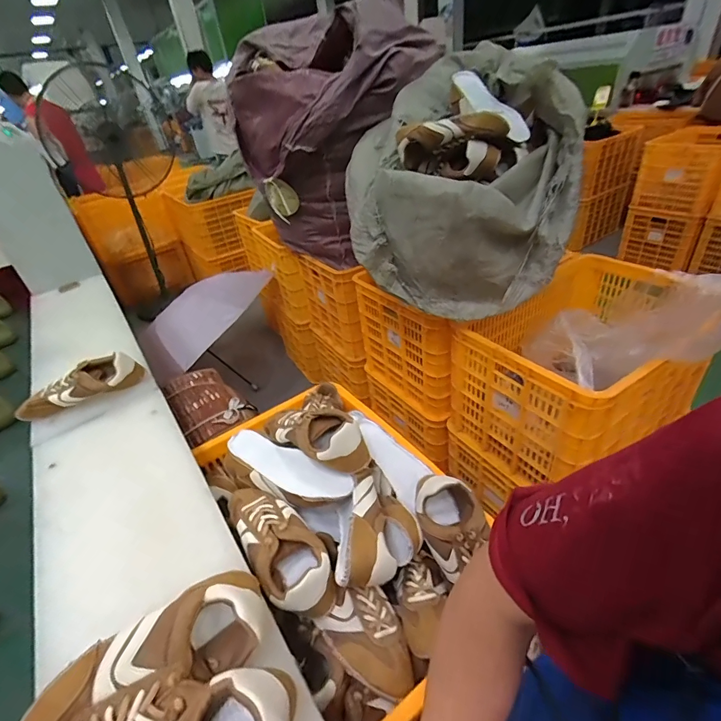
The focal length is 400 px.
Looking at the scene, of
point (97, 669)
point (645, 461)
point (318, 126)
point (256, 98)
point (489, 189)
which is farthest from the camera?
point (256, 98)

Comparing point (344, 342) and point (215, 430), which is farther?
point (344, 342)

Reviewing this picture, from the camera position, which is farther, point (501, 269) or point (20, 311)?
point (20, 311)

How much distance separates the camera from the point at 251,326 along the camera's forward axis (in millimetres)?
2250

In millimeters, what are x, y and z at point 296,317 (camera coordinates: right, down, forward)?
(-296, -198, 1865)

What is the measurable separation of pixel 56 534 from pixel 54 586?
86 millimetres

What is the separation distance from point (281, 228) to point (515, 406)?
1.054m

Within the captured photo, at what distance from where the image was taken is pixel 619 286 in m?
1.212

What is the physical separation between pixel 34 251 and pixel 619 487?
1.780 metres

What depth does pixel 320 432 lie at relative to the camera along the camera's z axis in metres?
0.690

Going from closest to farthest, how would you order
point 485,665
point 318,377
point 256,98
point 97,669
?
point 485,665 < point 97,669 < point 256,98 < point 318,377

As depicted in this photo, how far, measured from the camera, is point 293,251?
1.556m

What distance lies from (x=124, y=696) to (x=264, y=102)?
4.543 ft

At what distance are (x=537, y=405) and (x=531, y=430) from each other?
86 mm

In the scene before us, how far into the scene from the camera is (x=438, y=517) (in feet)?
2.180

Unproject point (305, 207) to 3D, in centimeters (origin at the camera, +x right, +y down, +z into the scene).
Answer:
(-19.2, -53.0, 138.8)

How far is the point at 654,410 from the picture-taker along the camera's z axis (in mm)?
963

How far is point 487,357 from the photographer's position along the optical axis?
0.942 m

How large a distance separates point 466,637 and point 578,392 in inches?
23.50

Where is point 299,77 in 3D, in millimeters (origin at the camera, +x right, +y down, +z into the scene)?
(-173, -809, 1145)

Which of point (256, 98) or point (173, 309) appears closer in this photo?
point (256, 98)

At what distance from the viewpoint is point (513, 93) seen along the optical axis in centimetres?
90.9

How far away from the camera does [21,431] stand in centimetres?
90.2
